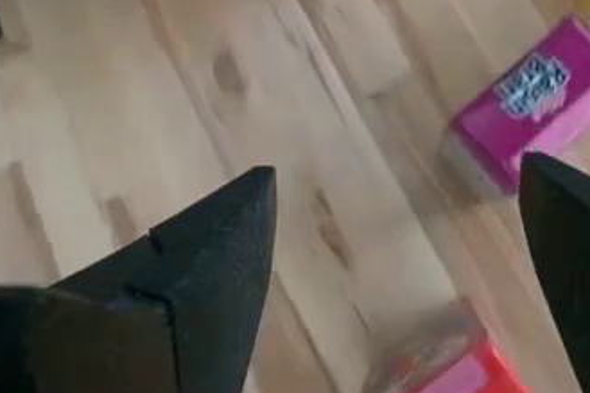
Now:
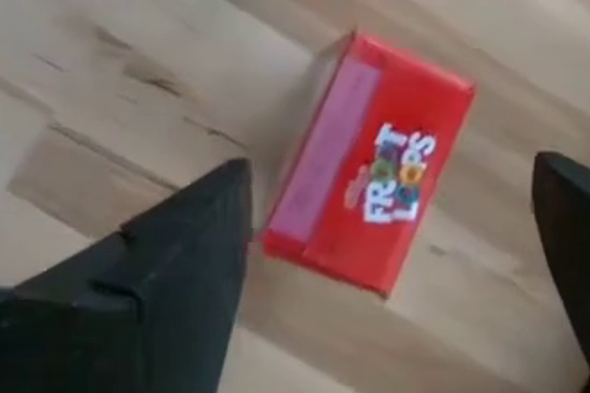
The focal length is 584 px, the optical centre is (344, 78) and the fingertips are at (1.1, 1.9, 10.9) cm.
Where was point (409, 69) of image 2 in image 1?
[513, 386]
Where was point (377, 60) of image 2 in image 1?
[492, 370]
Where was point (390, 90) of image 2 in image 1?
[491, 392]
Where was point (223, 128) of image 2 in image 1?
[363, 310]
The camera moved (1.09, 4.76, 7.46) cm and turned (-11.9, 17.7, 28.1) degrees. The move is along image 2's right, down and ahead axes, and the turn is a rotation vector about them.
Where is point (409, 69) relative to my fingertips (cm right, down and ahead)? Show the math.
In image 1: (513, 386)
Lens distortion: small
Without the rotation = (513, 386) rotated by (11.9, -17.7, -28.1) degrees = (410, 176)
Parallax in y = 176 - 69 = 107 px
Pixels from centre = 176 - 78 = 98 px
Depth = (focal length * move down - pixels from centre * move ahead) / parallax = (584 * 4.76 - 98 * 7.46) / 107 = (2779.84 - 731.08) / 107 = 2048.76 / 107 = 19.1 cm
Right of the camera = (x - centre x) * depth / focal length = (409 - 344) * 19.1 / 584 = 2.1 cm
Down from the camera = (y - centre y) * depth / focal length = (69 - 78) * 19.1 / 584 = -0.3 cm
From the fingertips = (right, down, depth) - fingertips = (2.1, -0.3, 19.1) - (1.1, 1.9, 10.9) = (1.0, -2.2, 8.2) cm
Would closing now pinch that exact spot? no
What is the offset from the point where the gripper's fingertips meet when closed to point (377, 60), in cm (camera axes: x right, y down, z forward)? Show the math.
In image 1: (492, 370)
Lens distortion: small
Without the rotation = (492, 370) rotated by (11.9, -17.7, -28.1) degrees = (389, 174)
Parallax in y = 174 - 60 = 114 px
Pixels from centre = 174 - 78 = 96 px
Depth = (focal length * move down - pixels from centre * move ahead) / parallax = (584 * 4.76 - 96 * 7.46) / 114 = (2779.84 - 716.16) / 114 = 2063.68 / 114 = 18.1 cm
Right of the camera = (x - centre x) * depth / focal length = (377 - 344) * 18.1 / 584 = 1.0 cm
Down from the camera = (y - centre y) * depth / focal length = (60 - 78) * 18.1 / 584 = -0.6 cm
From the fingertips = (right, down, depth) - fingertips = (1.0, -0.6, 18.1) - (1.1, 1.9, 10.9) = (-0.1, -2.5, 7.2) cm
Would closing now pinch that exact spot? no
